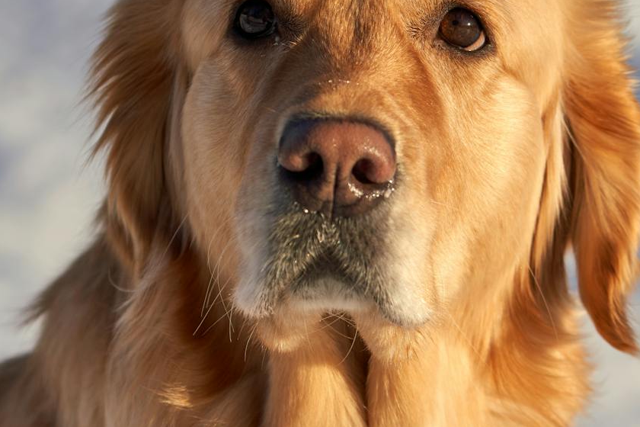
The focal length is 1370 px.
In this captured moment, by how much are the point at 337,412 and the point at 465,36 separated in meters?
0.73

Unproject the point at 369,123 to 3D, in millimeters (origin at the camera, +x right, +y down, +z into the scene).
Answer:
(78, -141, 2149)

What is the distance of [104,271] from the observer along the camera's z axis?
257 cm

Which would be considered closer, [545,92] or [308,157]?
[308,157]

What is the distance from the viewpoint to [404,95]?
7.55 ft

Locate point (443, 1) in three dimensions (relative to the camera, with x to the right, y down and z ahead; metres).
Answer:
(0.22, -0.38, 2.47)

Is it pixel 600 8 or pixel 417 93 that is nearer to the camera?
pixel 417 93

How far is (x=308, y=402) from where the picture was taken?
2462 millimetres

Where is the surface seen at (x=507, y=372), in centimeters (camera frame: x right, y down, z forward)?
(36, 31, 262)

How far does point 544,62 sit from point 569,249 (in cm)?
42

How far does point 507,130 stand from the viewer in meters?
2.55

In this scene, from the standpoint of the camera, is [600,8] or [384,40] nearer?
[384,40]

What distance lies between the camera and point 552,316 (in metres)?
2.69

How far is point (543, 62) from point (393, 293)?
27.0 inches

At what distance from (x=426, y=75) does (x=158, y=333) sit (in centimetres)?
65

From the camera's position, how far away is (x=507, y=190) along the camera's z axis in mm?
2554

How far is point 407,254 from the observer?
223 centimetres

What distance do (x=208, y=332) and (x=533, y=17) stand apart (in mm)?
870

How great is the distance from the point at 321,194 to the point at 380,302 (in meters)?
0.21

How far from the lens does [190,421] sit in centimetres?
241

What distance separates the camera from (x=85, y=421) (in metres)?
2.39
